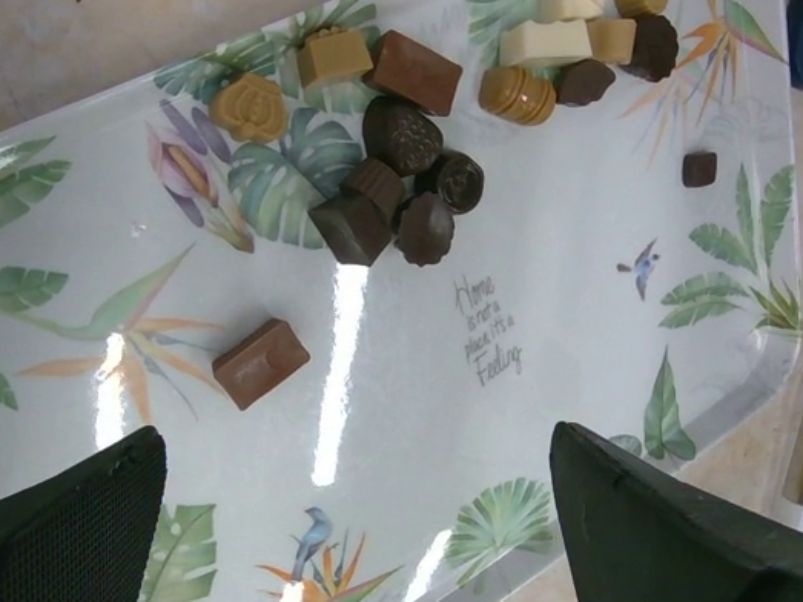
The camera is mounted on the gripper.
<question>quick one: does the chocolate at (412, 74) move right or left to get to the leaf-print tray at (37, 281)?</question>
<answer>Left</answer>
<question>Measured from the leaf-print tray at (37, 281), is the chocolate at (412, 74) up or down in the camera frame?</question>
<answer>Up</answer>
